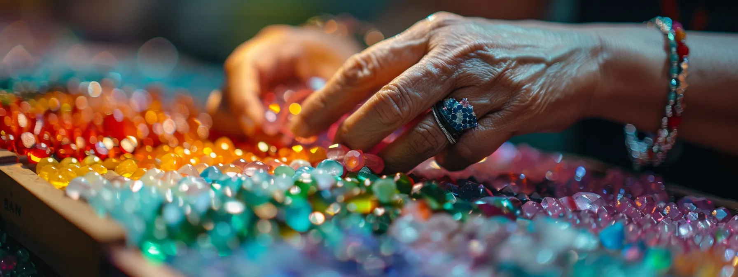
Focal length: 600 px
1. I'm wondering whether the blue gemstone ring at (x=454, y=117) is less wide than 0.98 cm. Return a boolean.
False
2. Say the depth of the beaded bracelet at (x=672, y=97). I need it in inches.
Somewhere near 12.2 in.
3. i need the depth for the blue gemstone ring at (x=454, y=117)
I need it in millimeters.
Approximately 283 mm.
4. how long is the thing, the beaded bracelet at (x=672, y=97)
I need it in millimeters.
76 mm or so.
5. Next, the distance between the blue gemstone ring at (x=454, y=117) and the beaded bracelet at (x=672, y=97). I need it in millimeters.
About 120 mm apart.
